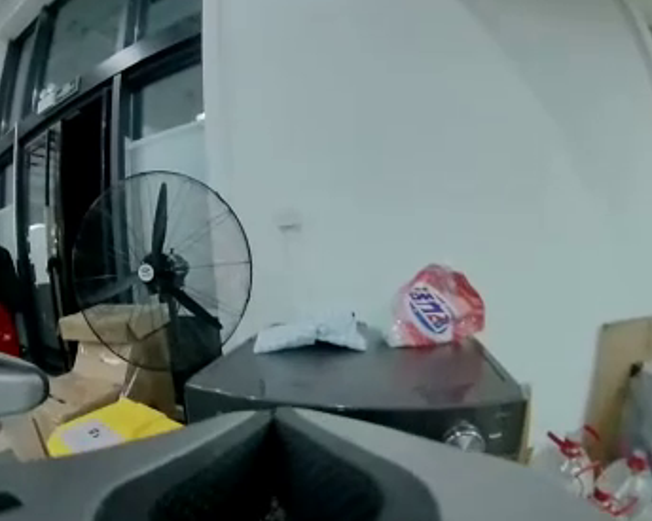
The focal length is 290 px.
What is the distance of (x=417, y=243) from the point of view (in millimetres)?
1163

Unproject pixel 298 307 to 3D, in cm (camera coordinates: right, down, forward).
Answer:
(-11.8, 21.0, 125.2)

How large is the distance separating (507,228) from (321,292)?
813 millimetres

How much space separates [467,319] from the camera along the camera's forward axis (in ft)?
2.168

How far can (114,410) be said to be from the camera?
0.837 m

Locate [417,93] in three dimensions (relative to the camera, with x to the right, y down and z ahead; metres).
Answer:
(0.408, -0.699, 1.126)

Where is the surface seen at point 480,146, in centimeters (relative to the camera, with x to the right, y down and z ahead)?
(64.3, -46.0, 110.4)

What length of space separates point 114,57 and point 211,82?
4.575 feet

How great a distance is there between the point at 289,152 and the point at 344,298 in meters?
0.683

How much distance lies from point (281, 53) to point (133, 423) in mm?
1704

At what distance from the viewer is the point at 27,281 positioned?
6.594 feet

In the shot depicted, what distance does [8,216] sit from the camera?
201.1 cm

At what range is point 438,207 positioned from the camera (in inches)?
45.01

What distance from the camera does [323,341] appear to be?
74.1cm

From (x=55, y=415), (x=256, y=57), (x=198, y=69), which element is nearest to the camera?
(x=55, y=415)

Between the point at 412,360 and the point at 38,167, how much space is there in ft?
11.573

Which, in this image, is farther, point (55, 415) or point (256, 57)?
point (256, 57)

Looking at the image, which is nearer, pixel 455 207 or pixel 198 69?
pixel 455 207

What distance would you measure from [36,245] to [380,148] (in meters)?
3.202

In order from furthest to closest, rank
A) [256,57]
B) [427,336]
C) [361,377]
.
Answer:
[256,57], [427,336], [361,377]

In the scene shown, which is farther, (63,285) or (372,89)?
(63,285)

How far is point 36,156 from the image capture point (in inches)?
76.33

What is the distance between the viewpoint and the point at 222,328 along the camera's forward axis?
103.1 cm
